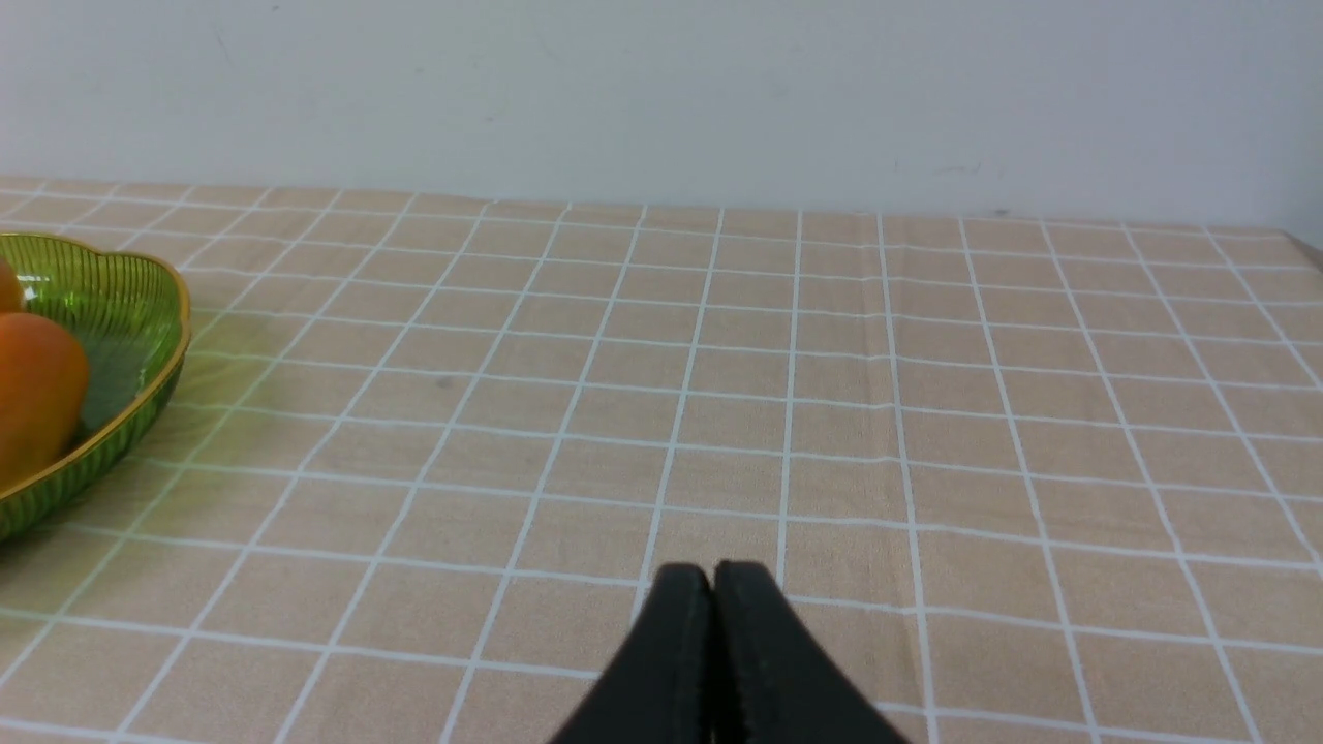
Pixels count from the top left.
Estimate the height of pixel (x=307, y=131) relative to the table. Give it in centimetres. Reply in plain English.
It's 3.7cm up.

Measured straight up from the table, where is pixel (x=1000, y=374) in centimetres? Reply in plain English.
It's 0.0cm up.

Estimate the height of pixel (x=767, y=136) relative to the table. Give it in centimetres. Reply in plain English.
Its height is 4.5cm.

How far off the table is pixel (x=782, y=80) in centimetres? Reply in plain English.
Its height is 7.7cm.

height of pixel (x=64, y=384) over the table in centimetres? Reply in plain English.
Its height is 3.5cm.

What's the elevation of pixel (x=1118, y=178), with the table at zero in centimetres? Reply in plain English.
Its height is 2.8cm.

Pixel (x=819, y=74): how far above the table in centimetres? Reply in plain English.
Its height is 8.0cm.

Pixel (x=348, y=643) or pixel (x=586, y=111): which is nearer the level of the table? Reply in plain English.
Pixel (x=348, y=643) is lower.

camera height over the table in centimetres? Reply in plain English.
The camera is at 23.5cm.

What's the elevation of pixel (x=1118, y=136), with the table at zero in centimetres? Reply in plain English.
Its height is 5.1cm.

